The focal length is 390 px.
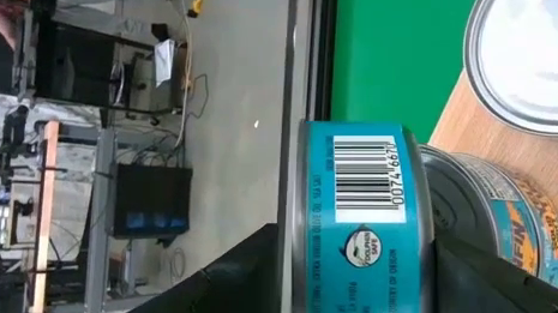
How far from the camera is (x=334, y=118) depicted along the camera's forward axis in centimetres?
35.6

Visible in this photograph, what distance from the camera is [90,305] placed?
2.78 meters

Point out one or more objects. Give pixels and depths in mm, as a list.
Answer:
- teal-labelled tin [359,264]: 85 mm

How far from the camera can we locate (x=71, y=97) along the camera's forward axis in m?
3.08

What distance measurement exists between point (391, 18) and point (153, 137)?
2.99m

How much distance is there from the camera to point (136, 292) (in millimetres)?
3142

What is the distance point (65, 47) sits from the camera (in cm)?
314.5

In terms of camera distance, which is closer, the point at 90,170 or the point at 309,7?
the point at 309,7

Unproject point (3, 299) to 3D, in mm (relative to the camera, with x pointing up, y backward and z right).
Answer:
(-961, -2750, -1838)

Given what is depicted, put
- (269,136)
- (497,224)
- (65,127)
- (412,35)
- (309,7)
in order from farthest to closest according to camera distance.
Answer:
(65,127) > (269,136) > (309,7) > (412,35) > (497,224)

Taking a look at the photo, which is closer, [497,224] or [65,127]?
[497,224]

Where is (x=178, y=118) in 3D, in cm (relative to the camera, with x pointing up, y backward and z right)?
(29.6, -313.1, -77.4)

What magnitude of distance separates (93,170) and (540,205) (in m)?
3.08

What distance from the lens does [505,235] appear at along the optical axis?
0.12 m

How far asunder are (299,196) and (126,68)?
386.1 cm

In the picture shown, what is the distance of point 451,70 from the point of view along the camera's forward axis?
0.26 meters

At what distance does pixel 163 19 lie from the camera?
3.52 metres

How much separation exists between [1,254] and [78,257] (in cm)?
45.5
